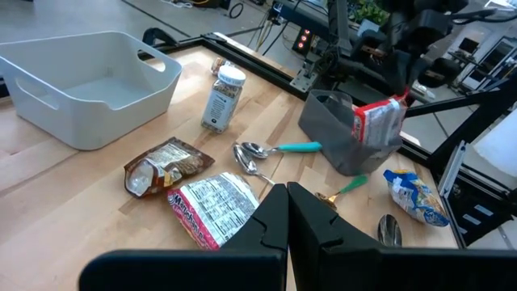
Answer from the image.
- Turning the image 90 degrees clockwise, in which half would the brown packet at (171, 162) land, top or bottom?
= top
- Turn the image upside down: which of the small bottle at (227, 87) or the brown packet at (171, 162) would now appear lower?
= the small bottle
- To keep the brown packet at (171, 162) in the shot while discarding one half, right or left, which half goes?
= right
